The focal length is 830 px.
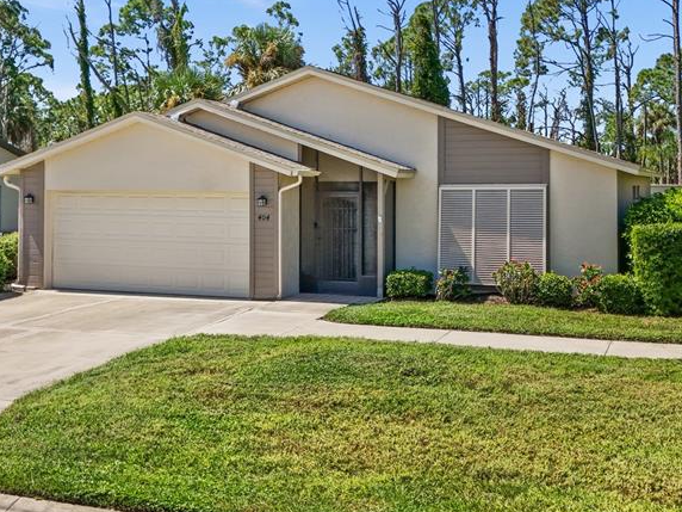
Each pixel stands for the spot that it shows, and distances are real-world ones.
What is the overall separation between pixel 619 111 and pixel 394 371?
1482 inches

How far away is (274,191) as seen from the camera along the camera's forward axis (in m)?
14.7

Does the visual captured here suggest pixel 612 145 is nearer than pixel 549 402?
No

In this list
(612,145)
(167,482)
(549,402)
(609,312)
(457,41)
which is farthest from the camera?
(612,145)

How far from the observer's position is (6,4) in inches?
1787

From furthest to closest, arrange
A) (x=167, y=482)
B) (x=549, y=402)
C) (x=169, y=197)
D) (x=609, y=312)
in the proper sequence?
1. (x=169, y=197)
2. (x=609, y=312)
3. (x=549, y=402)
4. (x=167, y=482)

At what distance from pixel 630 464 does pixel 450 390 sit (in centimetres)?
215

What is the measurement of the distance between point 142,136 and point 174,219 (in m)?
1.66

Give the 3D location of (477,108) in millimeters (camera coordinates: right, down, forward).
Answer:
(9649, -10460, 59126)

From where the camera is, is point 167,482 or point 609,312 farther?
point 609,312

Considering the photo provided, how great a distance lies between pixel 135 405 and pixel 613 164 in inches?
385

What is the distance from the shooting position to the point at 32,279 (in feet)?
53.2

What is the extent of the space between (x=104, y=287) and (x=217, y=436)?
10.0 m

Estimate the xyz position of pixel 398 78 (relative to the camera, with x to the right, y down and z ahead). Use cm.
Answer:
(270, -832, 3907)

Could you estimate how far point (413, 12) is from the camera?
40830mm

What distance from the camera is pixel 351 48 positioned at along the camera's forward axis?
149 feet

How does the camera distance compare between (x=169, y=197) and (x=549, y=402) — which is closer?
(x=549, y=402)

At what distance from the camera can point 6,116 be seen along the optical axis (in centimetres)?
4084

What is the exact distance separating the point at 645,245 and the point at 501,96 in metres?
45.5

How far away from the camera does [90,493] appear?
18.6 feet

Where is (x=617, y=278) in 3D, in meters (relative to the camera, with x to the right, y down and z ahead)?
(4.23, 0.35, 12.81)

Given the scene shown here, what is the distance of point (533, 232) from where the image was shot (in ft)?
48.7

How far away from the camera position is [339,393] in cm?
781
